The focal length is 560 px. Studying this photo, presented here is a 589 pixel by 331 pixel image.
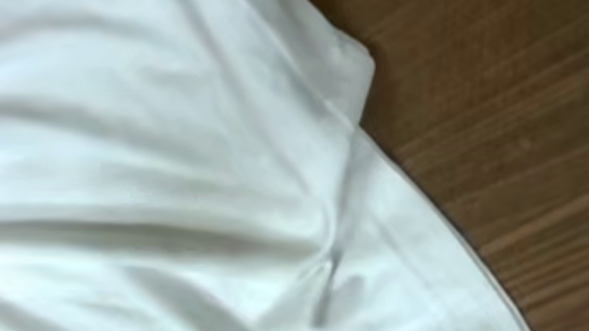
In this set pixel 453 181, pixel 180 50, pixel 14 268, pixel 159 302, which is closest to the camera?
pixel 453 181

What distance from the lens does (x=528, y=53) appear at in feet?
0.613

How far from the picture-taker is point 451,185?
206 mm

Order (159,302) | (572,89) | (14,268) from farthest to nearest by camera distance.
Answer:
(14,268), (159,302), (572,89)

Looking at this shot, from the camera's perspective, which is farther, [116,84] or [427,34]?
[116,84]

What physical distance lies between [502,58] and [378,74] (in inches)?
1.74

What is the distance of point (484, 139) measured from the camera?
198 millimetres

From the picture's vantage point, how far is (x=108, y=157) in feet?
0.823

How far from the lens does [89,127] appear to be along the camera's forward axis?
0.250 m

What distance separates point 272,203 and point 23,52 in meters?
0.133

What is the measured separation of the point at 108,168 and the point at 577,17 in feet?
0.651

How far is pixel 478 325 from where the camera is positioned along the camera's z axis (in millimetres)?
216

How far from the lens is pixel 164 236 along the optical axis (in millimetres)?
252

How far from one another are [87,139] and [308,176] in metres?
0.104

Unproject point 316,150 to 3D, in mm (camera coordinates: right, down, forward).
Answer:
(9, -6, 219)

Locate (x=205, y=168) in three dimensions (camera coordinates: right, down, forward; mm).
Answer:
(-37, 1, 237)

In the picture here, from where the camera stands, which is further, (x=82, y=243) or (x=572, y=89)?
(x=82, y=243)

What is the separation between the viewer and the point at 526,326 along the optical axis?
8.27 inches

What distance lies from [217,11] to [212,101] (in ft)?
0.118

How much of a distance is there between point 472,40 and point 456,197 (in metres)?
0.058

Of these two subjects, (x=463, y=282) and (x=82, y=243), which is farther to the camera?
(x=82, y=243)

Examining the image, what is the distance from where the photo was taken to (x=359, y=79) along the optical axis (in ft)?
0.680

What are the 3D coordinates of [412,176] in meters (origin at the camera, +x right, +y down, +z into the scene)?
(0.045, 0.004, 0.210)
